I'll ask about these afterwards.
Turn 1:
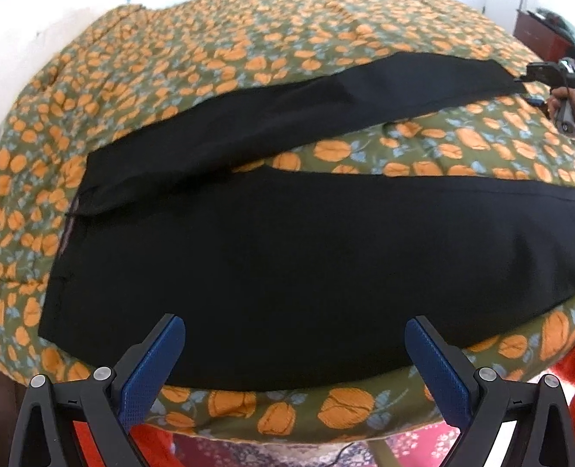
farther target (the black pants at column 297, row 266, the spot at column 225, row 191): The spot at column 225, row 191.
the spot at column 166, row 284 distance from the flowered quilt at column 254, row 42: 582 mm.
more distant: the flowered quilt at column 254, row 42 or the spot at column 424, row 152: The flowered quilt at column 254, row 42.
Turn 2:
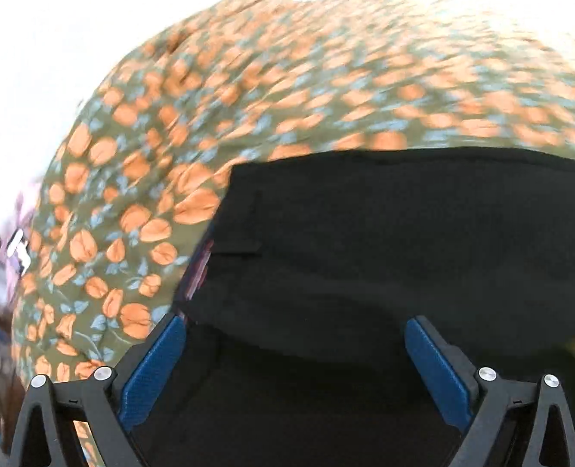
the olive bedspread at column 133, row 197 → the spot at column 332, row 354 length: 334 mm.
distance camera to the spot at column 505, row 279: 128 mm.
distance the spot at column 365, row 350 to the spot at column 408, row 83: 367 mm.
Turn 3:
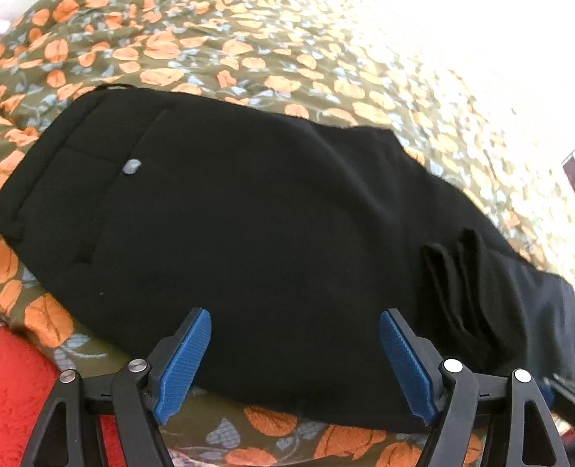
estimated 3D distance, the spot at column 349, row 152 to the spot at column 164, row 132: 144 mm.
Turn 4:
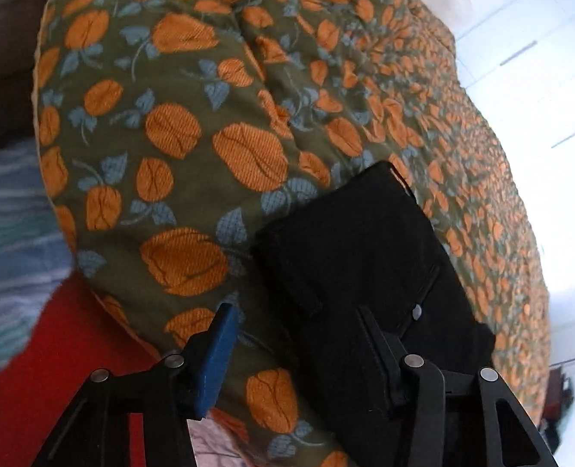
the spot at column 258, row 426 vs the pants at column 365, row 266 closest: The spot at column 258, row 426.
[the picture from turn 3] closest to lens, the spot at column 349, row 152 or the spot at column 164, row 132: The spot at column 164, row 132.
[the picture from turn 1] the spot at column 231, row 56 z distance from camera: 493 mm.
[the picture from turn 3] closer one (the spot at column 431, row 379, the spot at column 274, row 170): The spot at column 431, row 379.
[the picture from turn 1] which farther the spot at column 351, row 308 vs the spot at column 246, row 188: The spot at column 246, row 188.
